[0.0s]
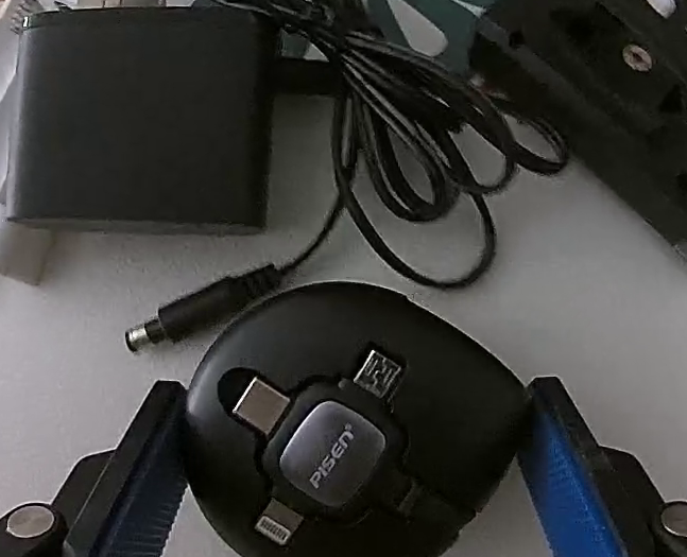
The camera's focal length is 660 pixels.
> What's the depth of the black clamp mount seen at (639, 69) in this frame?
107 millimetres.
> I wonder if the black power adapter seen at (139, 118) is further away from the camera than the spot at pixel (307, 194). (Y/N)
N.
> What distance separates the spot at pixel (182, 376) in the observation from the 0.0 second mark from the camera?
136 millimetres.
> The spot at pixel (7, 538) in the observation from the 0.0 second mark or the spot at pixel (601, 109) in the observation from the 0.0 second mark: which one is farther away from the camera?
The spot at pixel (601, 109) in the observation from the 0.0 second mark.
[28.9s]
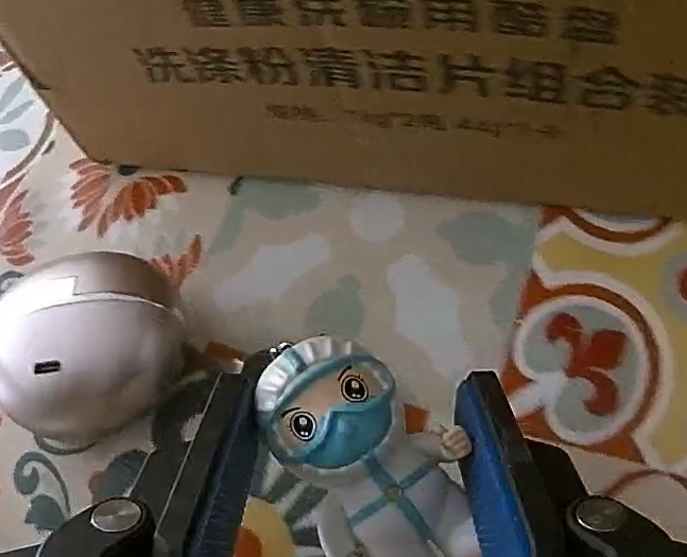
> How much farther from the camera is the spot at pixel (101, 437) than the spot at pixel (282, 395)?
65 millimetres.
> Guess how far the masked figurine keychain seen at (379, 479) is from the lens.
98 millimetres.
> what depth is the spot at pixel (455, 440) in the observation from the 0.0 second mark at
99 millimetres.
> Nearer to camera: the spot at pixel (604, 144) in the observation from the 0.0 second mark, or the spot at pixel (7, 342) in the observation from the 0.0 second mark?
The spot at pixel (604, 144) in the observation from the 0.0 second mark.
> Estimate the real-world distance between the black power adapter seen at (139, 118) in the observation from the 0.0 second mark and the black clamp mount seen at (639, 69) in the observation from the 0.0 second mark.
93 millimetres.
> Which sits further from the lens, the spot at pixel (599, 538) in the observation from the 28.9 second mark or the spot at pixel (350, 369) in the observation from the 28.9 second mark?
The spot at pixel (350, 369) in the observation from the 28.9 second mark.
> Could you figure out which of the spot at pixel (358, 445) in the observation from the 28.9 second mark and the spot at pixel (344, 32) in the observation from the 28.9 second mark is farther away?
The spot at pixel (344, 32) in the observation from the 28.9 second mark.
